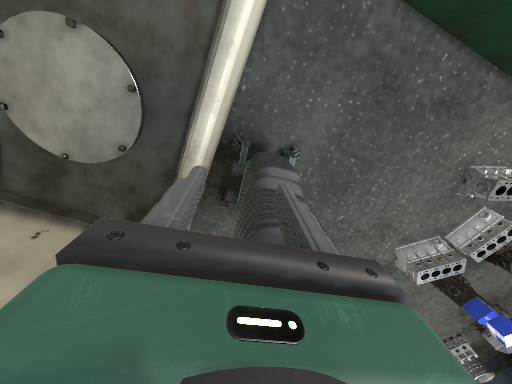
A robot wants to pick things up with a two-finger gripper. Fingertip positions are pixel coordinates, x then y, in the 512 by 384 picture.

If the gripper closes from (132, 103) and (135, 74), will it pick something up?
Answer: Yes

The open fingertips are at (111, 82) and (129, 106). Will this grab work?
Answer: No

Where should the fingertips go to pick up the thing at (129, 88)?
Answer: [[130, 78], [132, 98]]

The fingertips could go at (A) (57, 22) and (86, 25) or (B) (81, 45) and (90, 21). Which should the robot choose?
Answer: A

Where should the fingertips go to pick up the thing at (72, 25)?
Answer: [[62, 16], [82, 32]]

